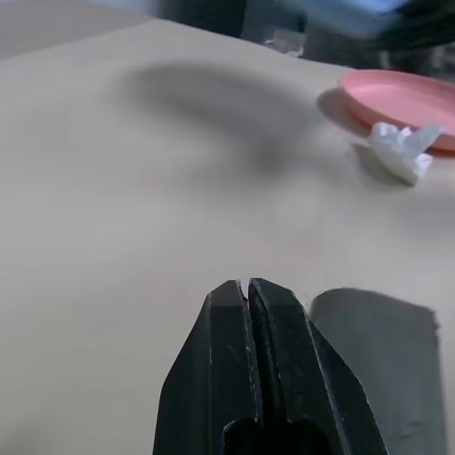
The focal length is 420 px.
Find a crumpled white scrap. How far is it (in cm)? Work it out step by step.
Pixel: (403, 149)
Opposite edges: (370, 135), (431, 157)
Span in pixels = √((431 - 370)² + (157 - 135)²) = 65 px
Actual span ≈ 5.5 cm
Depth = focal length · actual span / span in pixels = 420 · 5.5 / 65 = 35.5 cm
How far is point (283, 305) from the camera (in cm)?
7.8
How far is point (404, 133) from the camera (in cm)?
37.3
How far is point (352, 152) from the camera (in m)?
0.385
